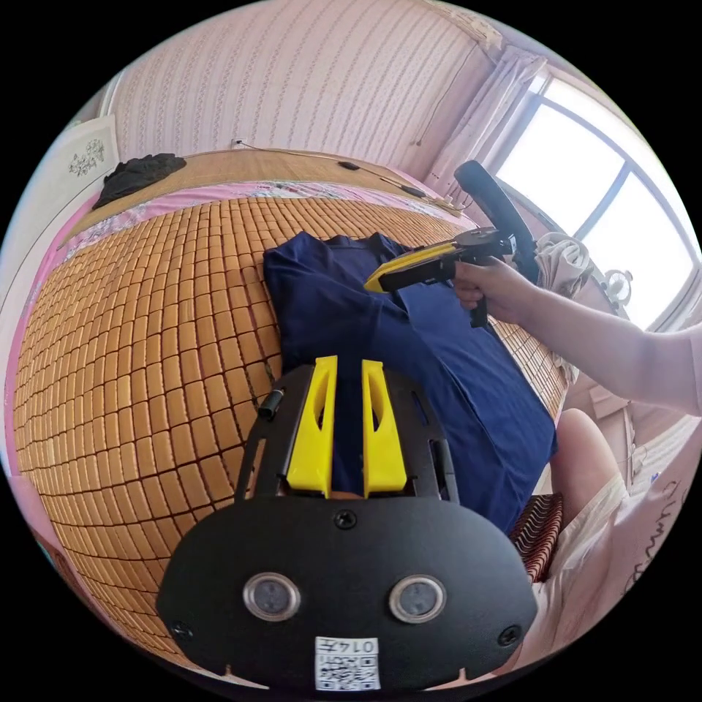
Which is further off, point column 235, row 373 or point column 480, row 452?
Point column 480, row 452
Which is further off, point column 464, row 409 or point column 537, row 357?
Point column 537, row 357
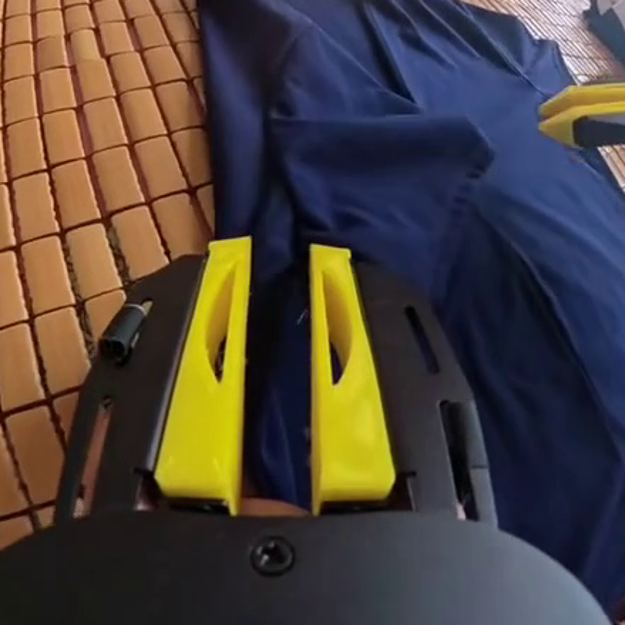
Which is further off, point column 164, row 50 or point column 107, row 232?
Point column 164, row 50
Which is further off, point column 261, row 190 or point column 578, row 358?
Point column 578, row 358
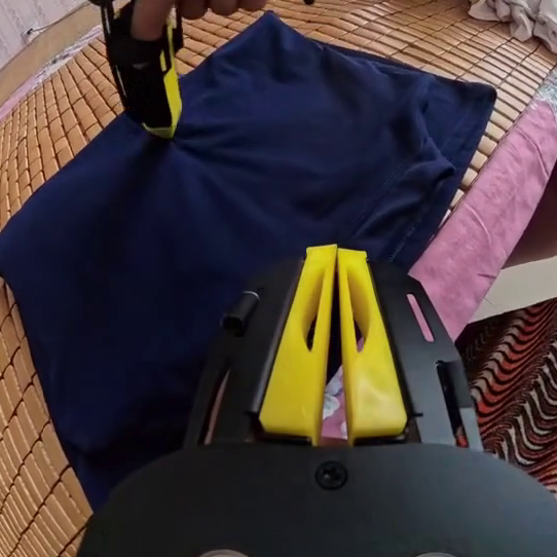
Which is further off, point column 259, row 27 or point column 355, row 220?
Point column 259, row 27
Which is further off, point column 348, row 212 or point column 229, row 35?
Point column 229, row 35
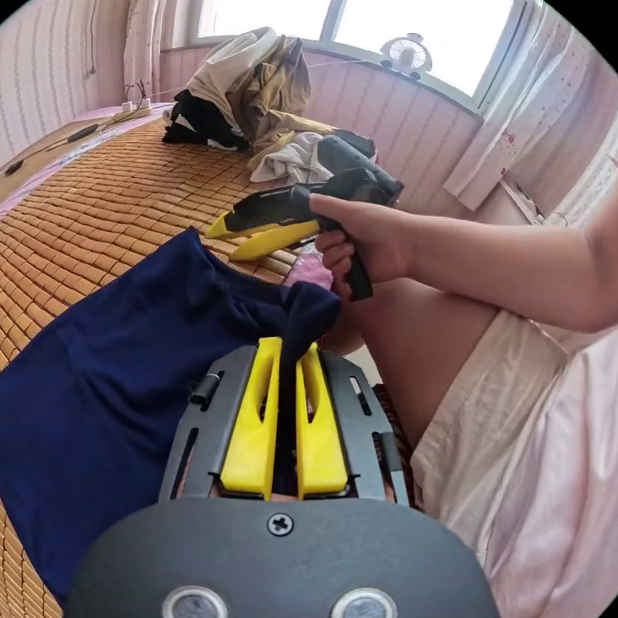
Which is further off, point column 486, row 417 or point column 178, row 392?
Point column 178, row 392
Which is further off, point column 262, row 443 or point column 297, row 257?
Point column 297, row 257
